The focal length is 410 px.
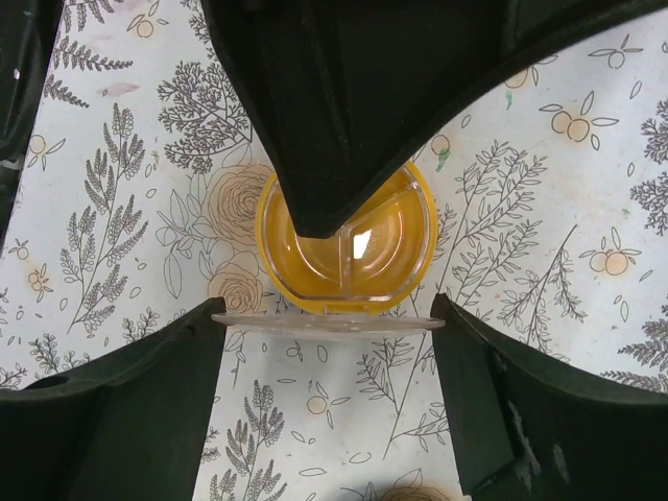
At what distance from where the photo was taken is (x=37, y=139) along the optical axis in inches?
7.38

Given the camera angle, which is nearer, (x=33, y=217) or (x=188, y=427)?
(x=188, y=427)

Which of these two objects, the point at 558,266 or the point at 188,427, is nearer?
the point at 188,427

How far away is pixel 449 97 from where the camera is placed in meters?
0.09

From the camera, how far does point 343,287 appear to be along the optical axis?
173mm

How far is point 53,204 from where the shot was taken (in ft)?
0.62

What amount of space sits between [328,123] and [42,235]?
166mm

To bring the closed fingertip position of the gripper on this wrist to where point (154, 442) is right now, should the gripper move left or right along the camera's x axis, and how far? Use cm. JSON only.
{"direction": "left", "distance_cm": 3.7}

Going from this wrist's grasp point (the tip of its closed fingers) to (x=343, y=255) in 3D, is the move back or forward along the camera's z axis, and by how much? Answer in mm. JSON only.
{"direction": "forward", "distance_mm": 23}

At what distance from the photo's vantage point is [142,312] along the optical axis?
0.19 metres

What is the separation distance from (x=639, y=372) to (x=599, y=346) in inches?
0.86

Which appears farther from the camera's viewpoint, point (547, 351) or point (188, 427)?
point (547, 351)

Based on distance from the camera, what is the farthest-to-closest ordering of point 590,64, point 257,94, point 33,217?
point 33,217 → point 590,64 → point 257,94

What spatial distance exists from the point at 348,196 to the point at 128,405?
7.4cm

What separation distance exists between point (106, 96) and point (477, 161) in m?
0.17

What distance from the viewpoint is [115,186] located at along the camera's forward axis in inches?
7.39

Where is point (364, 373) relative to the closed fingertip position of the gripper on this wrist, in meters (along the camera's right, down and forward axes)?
(0.016, 0.036, 0.042)

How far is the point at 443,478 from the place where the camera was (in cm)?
19.5

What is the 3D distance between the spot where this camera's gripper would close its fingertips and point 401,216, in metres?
0.05

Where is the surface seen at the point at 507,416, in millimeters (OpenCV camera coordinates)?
(36, 33, 84)

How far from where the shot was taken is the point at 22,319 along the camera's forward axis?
198mm

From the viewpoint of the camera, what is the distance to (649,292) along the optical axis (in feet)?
0.59

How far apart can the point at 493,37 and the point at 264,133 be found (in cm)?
5.7

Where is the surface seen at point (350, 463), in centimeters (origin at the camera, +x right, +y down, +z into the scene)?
(0.8, 10.1, 19.7)

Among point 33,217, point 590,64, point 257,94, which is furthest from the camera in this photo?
point 33,217

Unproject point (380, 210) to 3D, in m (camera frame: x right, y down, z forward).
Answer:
(0.019, -0.018, 0.168)

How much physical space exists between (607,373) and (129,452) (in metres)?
0.20
